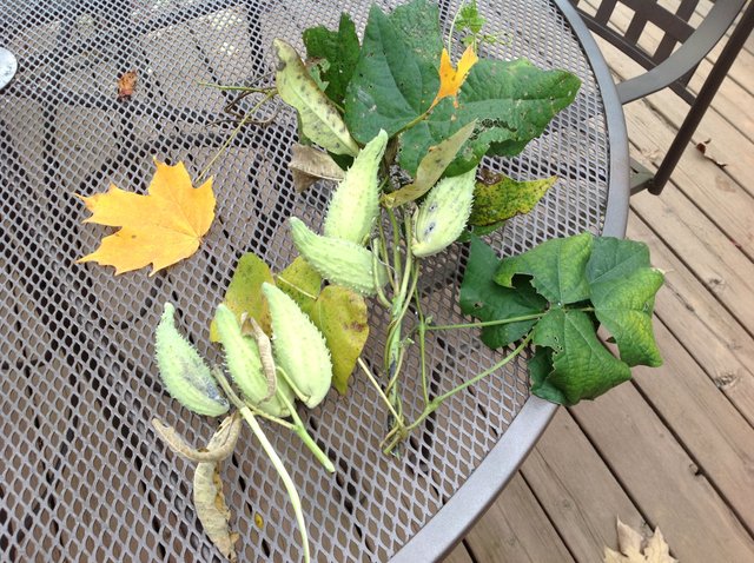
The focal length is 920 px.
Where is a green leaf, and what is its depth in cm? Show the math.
Location: (495, 113)
Endpoints: (398, 158), (577, 78)
Size in pixels = √((577 − 398)² + (158 − 78)²) = 196 px
True size ≈ 15.0 cm
Distance = focal length × true size / size in pixels = 920 × 15.0 / 196 = 70.4 cm
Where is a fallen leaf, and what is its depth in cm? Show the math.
Location: (152, 220)
Endpoints: (78, 260), (213, 194)
Size in pixels = √((213 − 78)² + (260 − 194)²) = 150 px
True size ≈ 12.4 cm
Distance = focal length × true size / size in pixels = 920 × 12.4 / 150 = 76.1 cm
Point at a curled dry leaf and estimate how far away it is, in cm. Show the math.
Location: (202, 452)
Endpoints: (157, 434), (237, 441)
Size in pixels = √((237 − 157)² + (441 − 434)²) = 80 px
True size ≈ 5.3 cm
Distance = focal length × true size / size in pixels = 920 × 5.3 / 80 = 61.0 cm
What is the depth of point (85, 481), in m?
0.646
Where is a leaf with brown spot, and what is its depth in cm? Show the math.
Location: (342, 330)
Endpoints: (336, 285), (344, 393)
Size in pixels = √((344 − 336)² + (393 − 285)²) = 108 px
True size ≈ 7.8 cm
Distance = focal length × true size / size in pixels = 920 × 7.8 / 108 = 66.4 cm
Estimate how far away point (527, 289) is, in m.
0.693
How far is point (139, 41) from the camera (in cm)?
89.1
